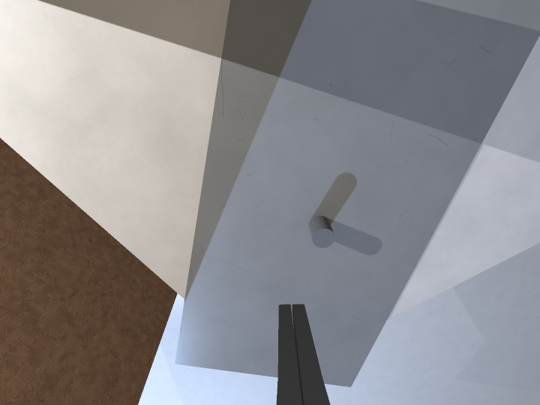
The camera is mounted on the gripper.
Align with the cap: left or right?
Right, judging by the image.
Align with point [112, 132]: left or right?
Left, judging by the image.
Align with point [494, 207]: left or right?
Right, judging by the image.
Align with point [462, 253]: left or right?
Right, judging by the image.
